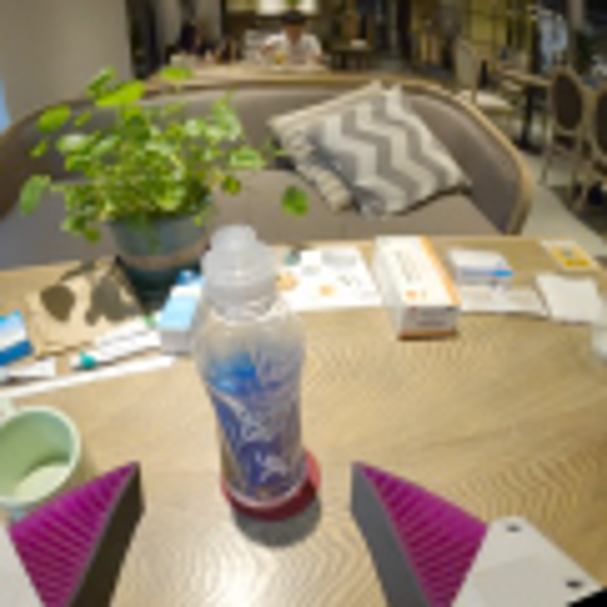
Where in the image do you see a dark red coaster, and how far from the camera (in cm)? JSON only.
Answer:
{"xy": [283, 509], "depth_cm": 33.8}

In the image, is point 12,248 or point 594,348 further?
point 12,248

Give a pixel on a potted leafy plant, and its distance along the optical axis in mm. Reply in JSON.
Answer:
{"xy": [153, 178], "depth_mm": 473}

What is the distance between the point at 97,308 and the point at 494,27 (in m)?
6.900

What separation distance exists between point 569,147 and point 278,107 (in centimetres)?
236.5

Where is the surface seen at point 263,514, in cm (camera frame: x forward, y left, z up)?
(33.4, 2.9, -17.5)

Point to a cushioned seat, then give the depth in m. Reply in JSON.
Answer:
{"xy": [373, 147], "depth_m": 1.294}

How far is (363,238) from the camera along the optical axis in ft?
3.806

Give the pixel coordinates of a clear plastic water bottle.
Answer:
[248,373]

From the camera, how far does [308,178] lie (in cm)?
139.1

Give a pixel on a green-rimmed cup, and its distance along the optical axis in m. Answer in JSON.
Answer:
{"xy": [27, 453], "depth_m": 0.332}

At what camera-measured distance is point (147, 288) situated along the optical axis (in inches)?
22.55

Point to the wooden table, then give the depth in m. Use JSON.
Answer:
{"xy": [539, 448], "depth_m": 0.393}

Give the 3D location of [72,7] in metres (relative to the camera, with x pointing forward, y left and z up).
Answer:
(1.848, 1.281, 1.754)

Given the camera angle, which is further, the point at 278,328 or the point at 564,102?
the point at 564,102

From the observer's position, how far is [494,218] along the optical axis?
50.43 inches

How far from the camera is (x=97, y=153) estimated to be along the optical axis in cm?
43.9

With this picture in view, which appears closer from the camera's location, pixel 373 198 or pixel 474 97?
pixel 373 198

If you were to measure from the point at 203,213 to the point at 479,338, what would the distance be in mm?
394

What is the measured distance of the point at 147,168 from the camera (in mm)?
469

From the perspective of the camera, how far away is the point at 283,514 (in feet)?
1.112

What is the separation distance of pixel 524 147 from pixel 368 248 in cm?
412.1

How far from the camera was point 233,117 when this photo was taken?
519 mm
